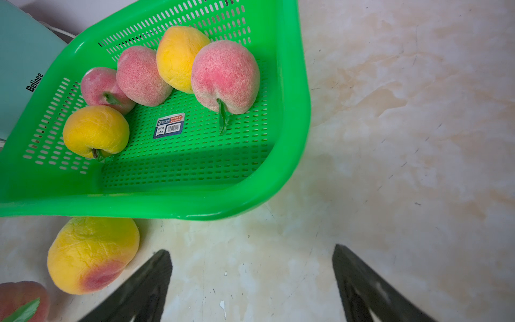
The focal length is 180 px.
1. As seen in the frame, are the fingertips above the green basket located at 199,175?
No.
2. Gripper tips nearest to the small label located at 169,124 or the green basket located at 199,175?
Closest is the green basket.
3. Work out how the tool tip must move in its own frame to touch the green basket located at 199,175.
Move 6.9 cm left, 3.5 cm down and 13.4 cm forward.
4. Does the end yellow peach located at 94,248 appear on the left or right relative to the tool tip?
Left!
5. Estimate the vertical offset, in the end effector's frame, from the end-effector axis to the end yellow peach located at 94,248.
The gripper should go 6.8 cm down.
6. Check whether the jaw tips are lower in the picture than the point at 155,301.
No.
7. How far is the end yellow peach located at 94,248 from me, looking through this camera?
That's 17.8 cm.
